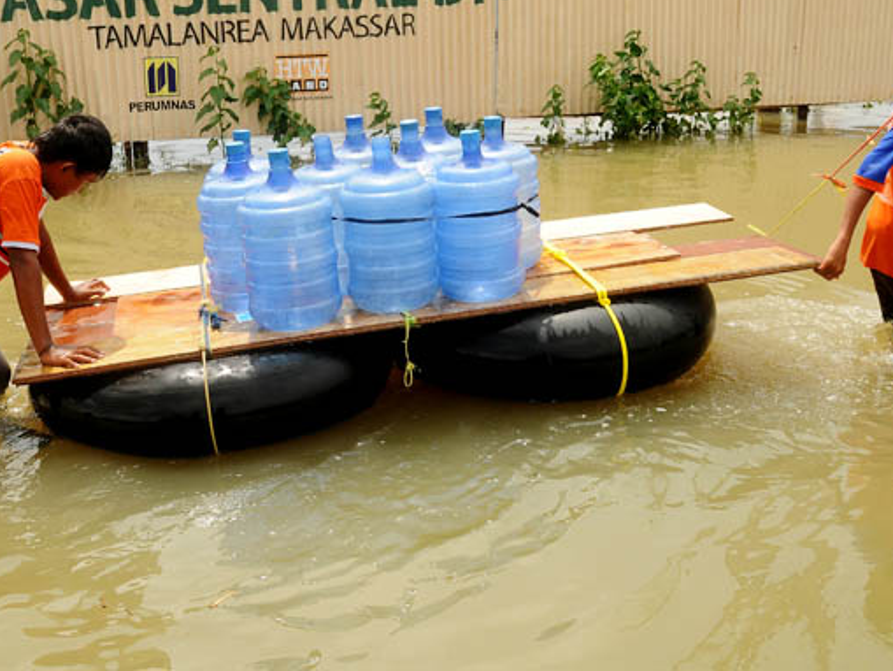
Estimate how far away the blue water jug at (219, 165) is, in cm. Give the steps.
Opposite edges: (209, 168), (267, 167)
Real span ≈ 28.7 cm
Apparent span = sqrt((267 - 209)^2 + (168 - 167)^2) = 58 px
Focal length ≈ 1010 px
Distance from the camera = focal length * real span / apparent span = 1010 * 28.7 / 58 = 499.8 cm
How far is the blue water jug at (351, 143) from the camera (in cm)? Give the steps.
Opposite edges: (361, 114), (351, 165)
Real span ≈ 26.6 cm
Apparent span = sqrt((361 - 351)^2 + (165 - 114)^2) = 52 px
Distance from the camera = focal length * real span / apparent span = 1010 * 26.6 / 52 = 516.7 cm
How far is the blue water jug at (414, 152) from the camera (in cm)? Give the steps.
Opposite edges: (404, 119), (426, 178)
Real span ≈ 30.7 cm
Apparent span = sqrt((426 - 404)^2 + (178 - 119)^2) = 63 px
Distance from the camera = focal length * real span / apparent span = 1010 * 30.7 / 63 = 492.2 cm
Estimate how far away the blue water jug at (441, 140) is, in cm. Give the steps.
Opposite edges: (430, 106), (446, 161)
Real span ≈ 29.6 cm
Apparent span = sqrt((446 - 430)^2 + (161 - 106)^2) = 57 px
Distance from the camera = focal length * real span / apparent span = 1010 * 29.6 / 57 = 524.5 cm
